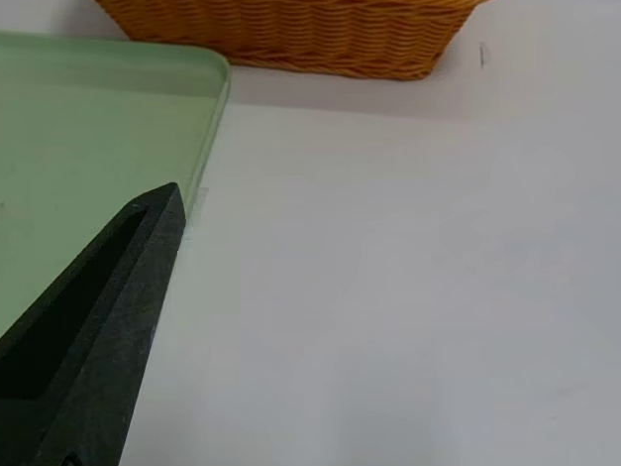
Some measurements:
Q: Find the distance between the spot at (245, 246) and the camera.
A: approx. 36.3 centimeters
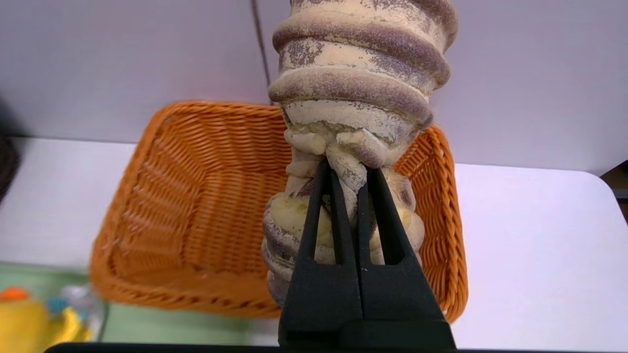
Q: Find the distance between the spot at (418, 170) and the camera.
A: approx. 32.6 centimeters
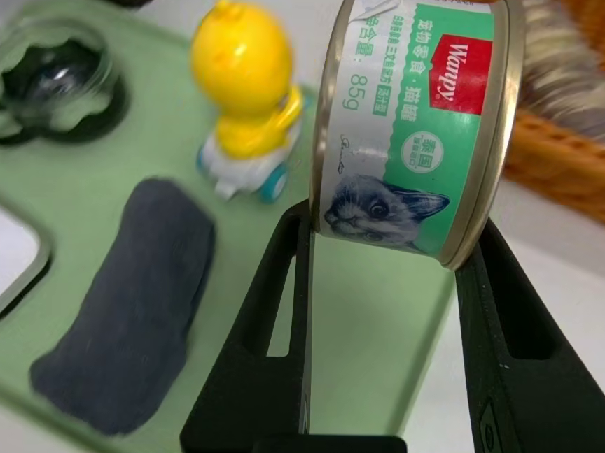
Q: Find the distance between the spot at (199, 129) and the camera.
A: approx. 34.5 centimeters
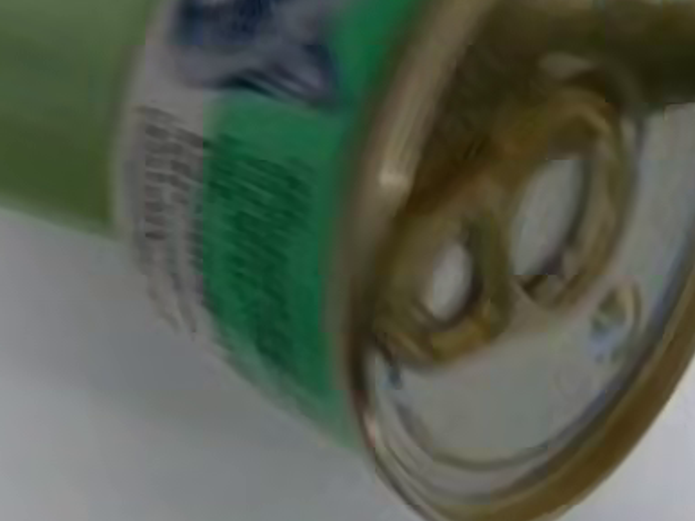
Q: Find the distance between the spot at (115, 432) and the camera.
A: approx. 18.2 centimeters
